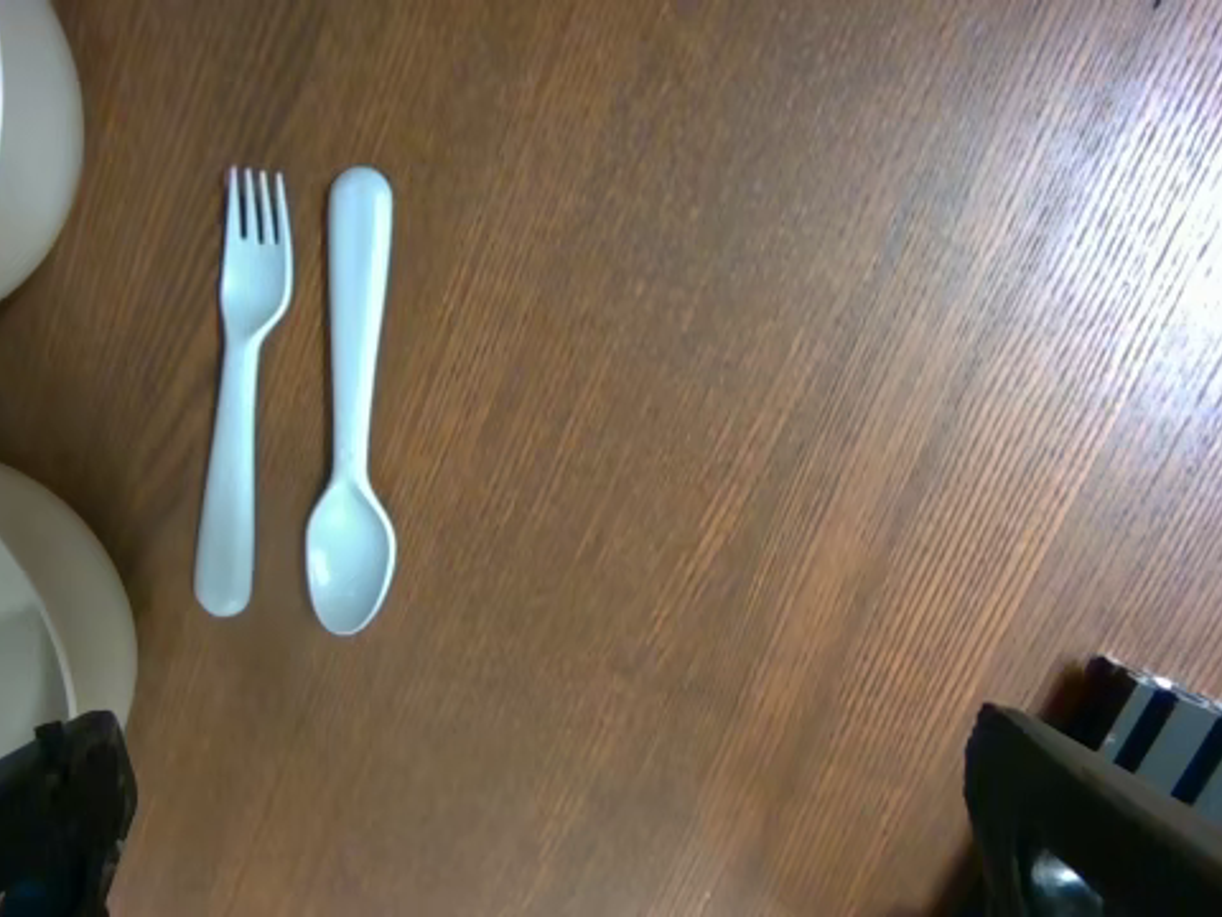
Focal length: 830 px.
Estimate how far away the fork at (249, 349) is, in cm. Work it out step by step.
True size ~ 16.0 cm
Edge pixels: (228, 616), (264, 174)
Size in the image = sqrt((264 - 228)**2 + (616 - 174)**2) = 443 px
Depth = focal length * true size / size in the image = 830 * 16.0 / 443 = 30.0 cm
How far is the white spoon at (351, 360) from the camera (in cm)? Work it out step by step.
True size ~ 16.2 cm
Edge pixels: (351, 169), (351, 632)
Size in the image = 632 - 169 = 463 px
Depth = focal length * true size / size in the image = 830 * 16.2 / 463 = 29.0 cm
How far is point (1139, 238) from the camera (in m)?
0.254
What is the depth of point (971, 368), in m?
0.267
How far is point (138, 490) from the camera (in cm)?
31.2
